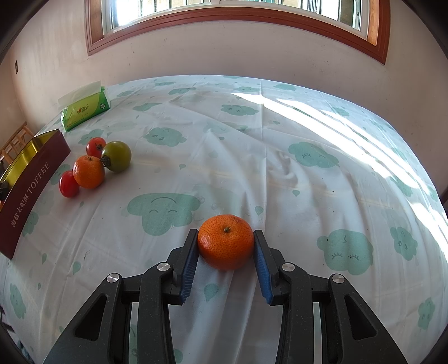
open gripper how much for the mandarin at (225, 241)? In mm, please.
36
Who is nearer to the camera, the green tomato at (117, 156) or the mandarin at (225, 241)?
mandarin
